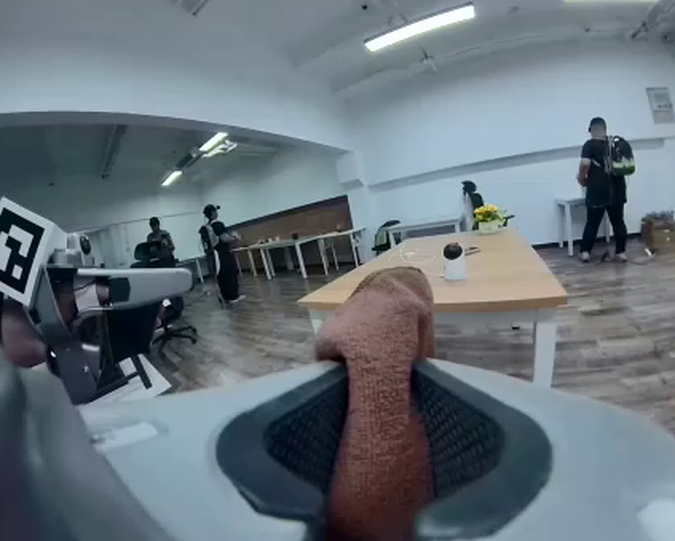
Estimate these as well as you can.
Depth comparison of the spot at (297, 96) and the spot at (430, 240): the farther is the spot at (297, 96).
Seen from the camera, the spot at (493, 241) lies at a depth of 1.02 m.
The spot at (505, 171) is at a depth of 2.74 m.
